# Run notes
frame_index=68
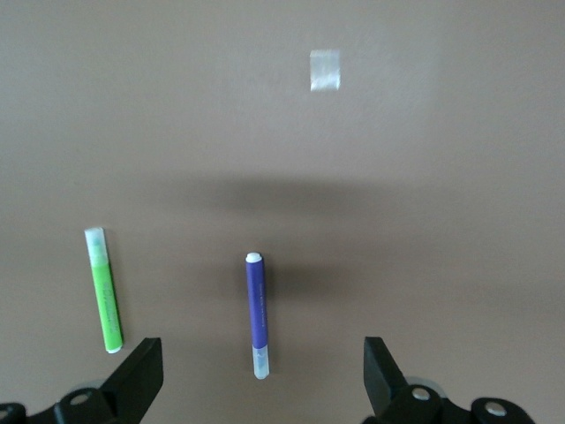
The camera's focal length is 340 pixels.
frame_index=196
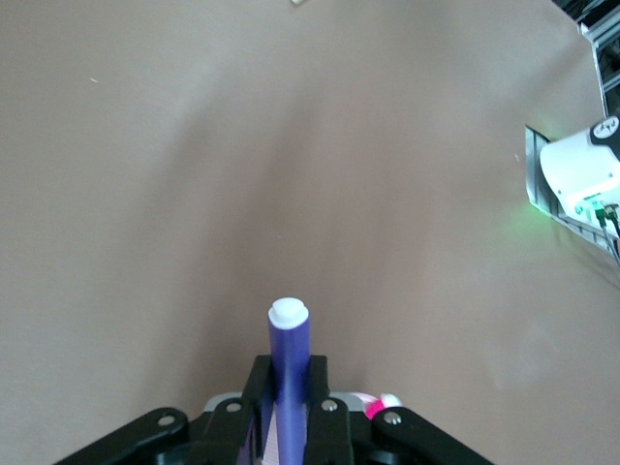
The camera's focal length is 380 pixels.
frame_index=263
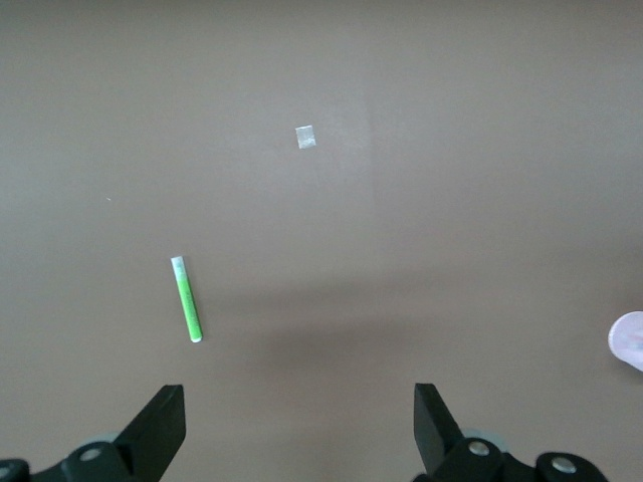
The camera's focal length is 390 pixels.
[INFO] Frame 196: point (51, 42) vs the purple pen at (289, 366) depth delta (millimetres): 230
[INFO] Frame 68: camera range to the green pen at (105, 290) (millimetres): 336
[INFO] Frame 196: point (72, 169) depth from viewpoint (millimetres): 342
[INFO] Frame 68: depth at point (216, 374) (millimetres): 362
